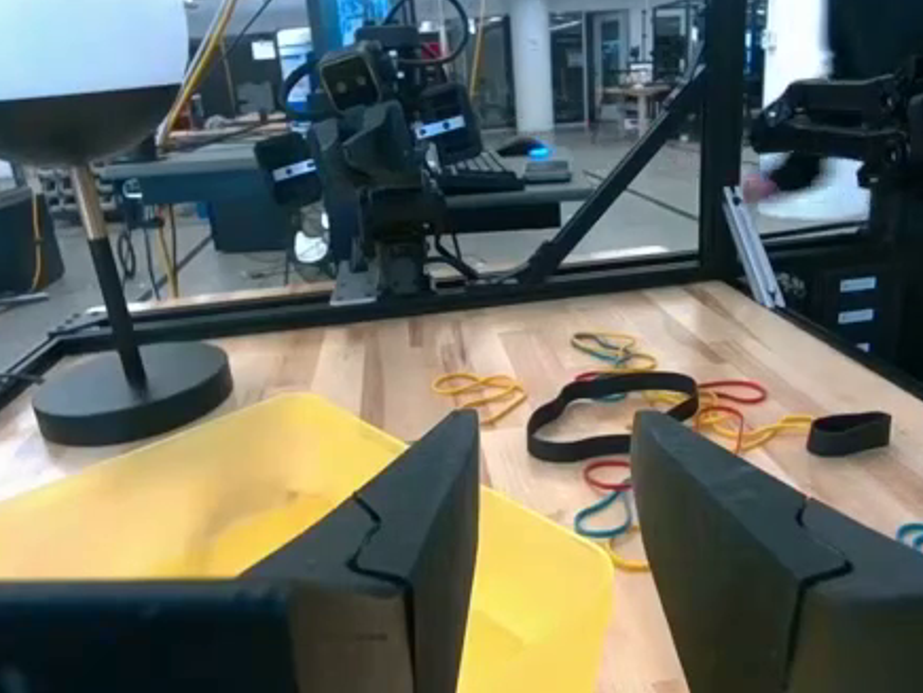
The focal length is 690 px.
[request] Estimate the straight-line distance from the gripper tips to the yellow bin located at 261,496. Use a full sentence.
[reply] The yellow bin located at 261,496 is located 29.8 centimeters from the end effector's fingertips.
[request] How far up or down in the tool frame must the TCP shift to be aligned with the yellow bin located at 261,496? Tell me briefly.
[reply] The gripper should go 15.8 centimeters down.
